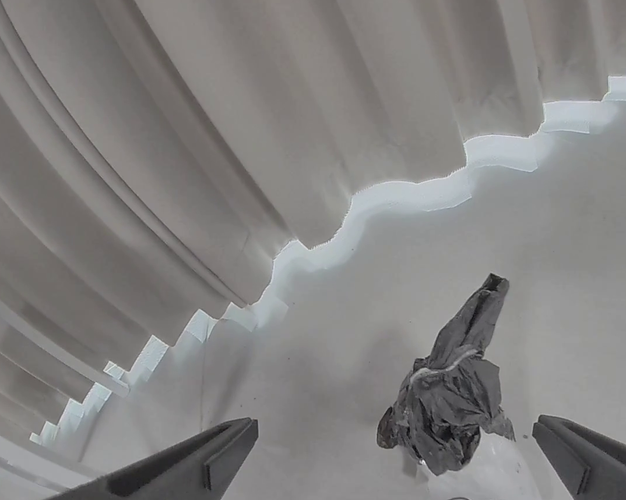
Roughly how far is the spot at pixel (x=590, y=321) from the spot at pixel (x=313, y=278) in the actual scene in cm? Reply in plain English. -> Looks like 42.4 centimetres.
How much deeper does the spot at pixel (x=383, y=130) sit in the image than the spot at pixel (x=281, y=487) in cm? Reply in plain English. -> Depth difference is 15.8 centimetres.
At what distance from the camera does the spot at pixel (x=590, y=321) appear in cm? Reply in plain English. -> Estimated at 22.1 centimetres.
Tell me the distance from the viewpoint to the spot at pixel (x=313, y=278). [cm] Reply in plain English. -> 53.5 centimetres or so.
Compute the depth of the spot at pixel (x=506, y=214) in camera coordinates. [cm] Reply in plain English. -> I'd estimate 38.7 centimetres.
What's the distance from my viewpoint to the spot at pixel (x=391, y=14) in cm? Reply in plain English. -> I'd estimate 31.4 centimetres.
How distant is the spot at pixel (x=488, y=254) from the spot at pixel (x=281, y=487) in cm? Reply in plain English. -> My estimate is 40.0 centimetres.
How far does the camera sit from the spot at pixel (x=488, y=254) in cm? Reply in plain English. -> Estimated at 35.9 centimetres.
